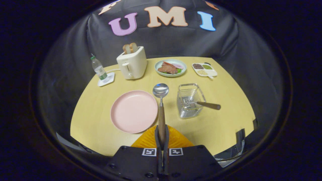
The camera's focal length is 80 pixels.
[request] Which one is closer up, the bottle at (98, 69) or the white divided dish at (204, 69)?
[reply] The bottle sits closer.
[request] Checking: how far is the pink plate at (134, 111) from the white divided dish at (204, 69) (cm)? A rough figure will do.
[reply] I get 51 cm.
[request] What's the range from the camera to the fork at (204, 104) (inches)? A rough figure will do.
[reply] Looks like 8 in.
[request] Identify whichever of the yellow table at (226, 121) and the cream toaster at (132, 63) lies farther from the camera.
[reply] The farther one is the cream toaster.
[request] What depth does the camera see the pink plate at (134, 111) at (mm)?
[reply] Roughly 326 mm from the viewpoint.
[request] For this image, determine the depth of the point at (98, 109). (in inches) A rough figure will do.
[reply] I'd say 13 in.
